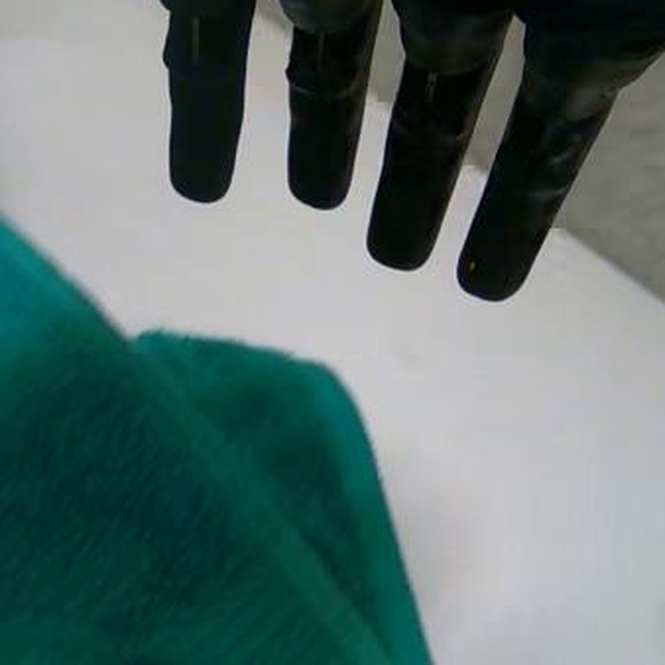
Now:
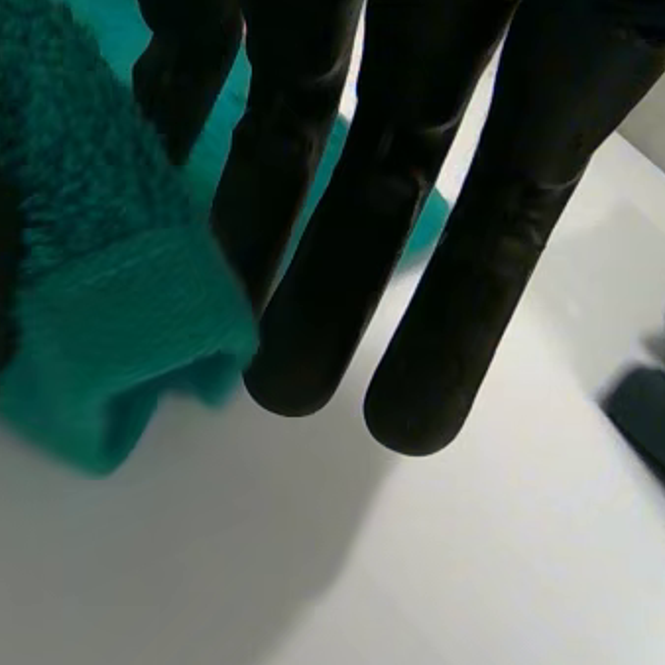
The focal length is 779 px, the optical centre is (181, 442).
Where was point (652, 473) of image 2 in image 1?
out of view
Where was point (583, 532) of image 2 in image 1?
out of view
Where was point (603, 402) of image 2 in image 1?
out of view
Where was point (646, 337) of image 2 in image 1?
out of view
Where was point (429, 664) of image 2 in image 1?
out of view
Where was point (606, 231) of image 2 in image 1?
out of view
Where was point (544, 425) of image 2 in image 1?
out of view
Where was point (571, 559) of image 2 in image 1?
out of view
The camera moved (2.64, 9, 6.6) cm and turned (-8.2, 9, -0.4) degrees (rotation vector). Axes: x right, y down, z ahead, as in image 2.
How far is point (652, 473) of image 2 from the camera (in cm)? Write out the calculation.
Same point in image 1: out of view, so can't triangulate
Depth ≈ 21.2 cm
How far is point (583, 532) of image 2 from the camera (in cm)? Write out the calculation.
Same point in image 1: out of view, so can't triangulate
Depth ≈ 18.3 cm
